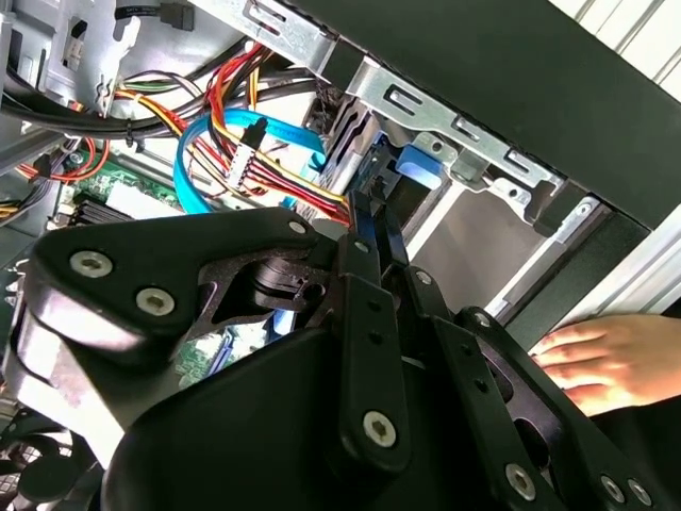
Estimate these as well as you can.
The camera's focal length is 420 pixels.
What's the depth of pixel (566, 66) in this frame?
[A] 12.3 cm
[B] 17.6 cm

A

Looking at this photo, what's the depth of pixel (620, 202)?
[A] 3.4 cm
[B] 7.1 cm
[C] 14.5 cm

C

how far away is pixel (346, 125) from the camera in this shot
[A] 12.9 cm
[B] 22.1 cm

B

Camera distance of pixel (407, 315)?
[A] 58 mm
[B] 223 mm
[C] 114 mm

C

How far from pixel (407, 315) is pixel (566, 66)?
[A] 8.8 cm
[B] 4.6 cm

A

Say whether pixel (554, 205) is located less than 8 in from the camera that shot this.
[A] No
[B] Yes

B

